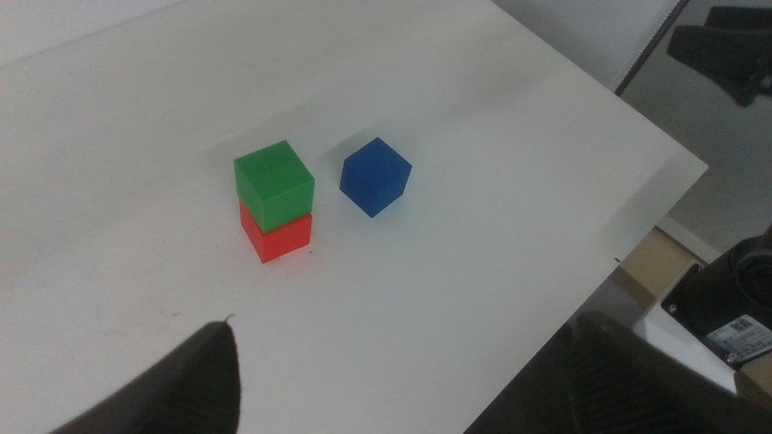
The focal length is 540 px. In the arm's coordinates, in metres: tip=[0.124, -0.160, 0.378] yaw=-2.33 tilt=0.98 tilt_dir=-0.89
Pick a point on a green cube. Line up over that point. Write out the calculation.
Green cube: pixel (274, 180)
Going straight down, the gripper lands: below the image
Error right in the image ~ -0.050 m
Error up in the image ~ 0.235 m
Image right, in the arm's axes = (cos(yaw), sin(yaw)) = (cos(-2.33), sin(-2.33)) = (-0.688, -0.725)
Image up, in the arm's axes = (-sin(yaw), cos(yaw)) = (0.725, -0.688)
Move = error right * image right + error up * image up = -0.050 * (-0.688, -0.725) + 0.235 * (0.725, -0.688) = (0.205, -0.125) m
New position = tip + move = (0.124, -0.160) + (0.205, -0.125) = (0.329, -0.285) m
Length of the move = sqrt(0.205**2 + (-0.125)**2) = 0.240 m
Lined up before the move (within 0.02 m)? 0.240 >= 0.02, so no
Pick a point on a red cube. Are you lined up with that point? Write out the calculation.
Red cube: pixel (274, 242)
Going straight down, the gripper lands: below the image
Error right in the image ~ -0.049 m
Error up in the image ~ 0.218 m
Image right, in the arm's axes = (cos(yaw), sin(yaw)) = (cos(-2.33), sin(-2.33)) = (-0.688, -0.725)
Image up, in the arm's axes = (-sin(yaw), cos(yaw)) = (0.725, -0.688)
Move = error right * image right + error up * image up = -0.049 * (-0.688, -0.725) + 0.218 * (0.725, -0.688) = (0.192, -0.114) m
New position = tip + move = (0.124, -0.160) + (0.192, -0.114) = (0.316, -0.274) m
Length of the move = sqrt(0.192**2 + (-0.114)**2) = 0.223 m
Lined up (within 0.02 m)? 0.223 >= 0.02, so no
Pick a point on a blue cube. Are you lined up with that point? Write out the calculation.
Blue cube: pixel (376, 169)
Going straight down, the gripper lands: below the image
Error right in the image ~ 0.043 m
Error up in the image ~ 0.296 m
Image right, in the arm's axes = (cos(yaw), sin(yaw)) = (cos(-2.33), sin(-2.33)) = (-0.688, -0.725)
Image up, in the arm's axes = (-sin(yaw), cos(yaw)) = (0.725, -0.688)
Move = error right * image right + error up * image up = 0.043 * (-0.688, -0.725) + 0.296 * (0.725, -0.688) = (0.185, -0.235) m
New position = tip + move = (0.124, -0.160) + (0.185, -0.235) = (0.309, -0.395) m
Length of the move = sqrt(0.185**2 + (-0.235)**2) = 0.299 m
Lined up (within 0.02 m)? 0.299 >= 0.02, so no
